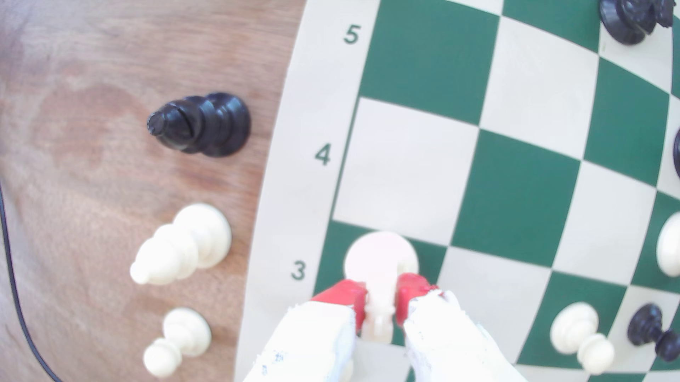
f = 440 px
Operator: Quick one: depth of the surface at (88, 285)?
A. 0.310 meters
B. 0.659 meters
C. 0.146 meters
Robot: C. 0.146 meters
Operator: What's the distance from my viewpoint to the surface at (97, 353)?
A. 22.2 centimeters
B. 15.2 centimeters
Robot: B. 15.2 centimeters
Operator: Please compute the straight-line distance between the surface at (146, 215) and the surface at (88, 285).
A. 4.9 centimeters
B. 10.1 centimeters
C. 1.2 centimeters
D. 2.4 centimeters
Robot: A. 4.9 centimeters
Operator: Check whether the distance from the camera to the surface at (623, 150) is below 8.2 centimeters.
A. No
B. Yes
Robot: A. No
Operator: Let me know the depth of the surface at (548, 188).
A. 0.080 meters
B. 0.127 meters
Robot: B. 0.127 meters
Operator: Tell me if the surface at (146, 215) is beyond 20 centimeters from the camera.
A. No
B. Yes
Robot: A. No
